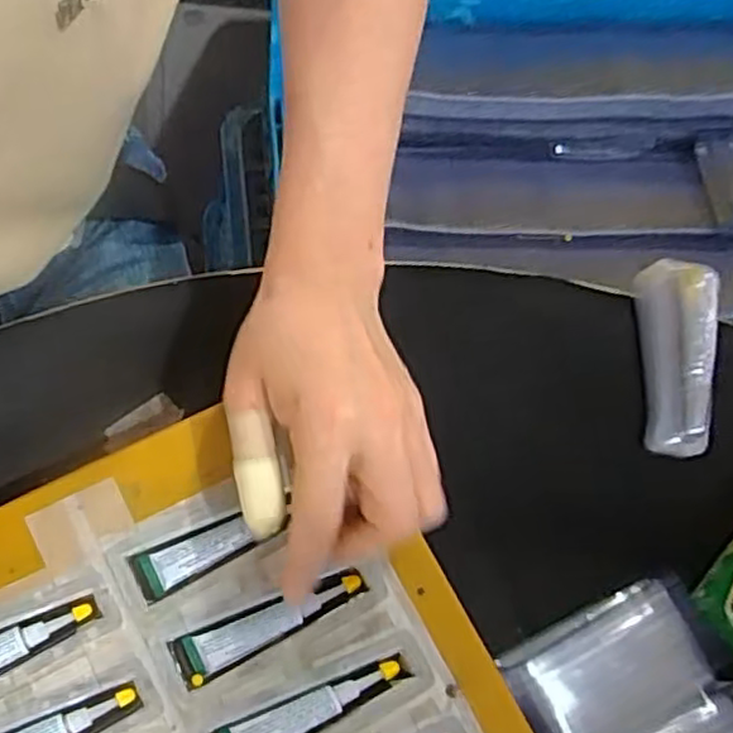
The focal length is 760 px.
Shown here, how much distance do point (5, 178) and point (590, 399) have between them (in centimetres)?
33.1

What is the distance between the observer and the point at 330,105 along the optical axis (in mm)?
335

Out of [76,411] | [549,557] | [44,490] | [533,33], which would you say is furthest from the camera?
[533,33]

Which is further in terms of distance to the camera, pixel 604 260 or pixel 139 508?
pixel 604 260

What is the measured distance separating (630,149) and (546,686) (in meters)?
0.58

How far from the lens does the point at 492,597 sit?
1.344ft

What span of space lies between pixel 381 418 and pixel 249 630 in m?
0.11

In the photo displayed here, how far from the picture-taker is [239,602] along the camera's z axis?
12.81 inches

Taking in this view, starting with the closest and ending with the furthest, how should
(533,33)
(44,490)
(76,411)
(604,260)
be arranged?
(44,490) → (76,411) → (604,260) → (533,33)

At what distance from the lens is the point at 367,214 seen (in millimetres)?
339

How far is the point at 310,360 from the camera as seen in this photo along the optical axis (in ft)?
0.99

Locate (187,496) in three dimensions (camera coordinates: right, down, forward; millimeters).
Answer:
(-83, 60, 334)

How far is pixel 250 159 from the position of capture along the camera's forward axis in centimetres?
77.7

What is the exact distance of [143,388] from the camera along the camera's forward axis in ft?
1.27

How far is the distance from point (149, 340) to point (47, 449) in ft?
0.27

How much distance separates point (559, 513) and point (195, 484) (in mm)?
209

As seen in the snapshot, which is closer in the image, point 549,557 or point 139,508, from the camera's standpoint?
point 139,508

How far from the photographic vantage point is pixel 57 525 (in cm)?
31.5

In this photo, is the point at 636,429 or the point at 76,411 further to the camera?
the point at 636,429

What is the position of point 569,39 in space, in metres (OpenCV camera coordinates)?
(0.172, -0.295, 0.808)

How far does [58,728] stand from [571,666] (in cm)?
24.1

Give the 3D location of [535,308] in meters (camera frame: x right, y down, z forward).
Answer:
(0.091, -0.029, 0.484)

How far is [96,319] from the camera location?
15.94 inches
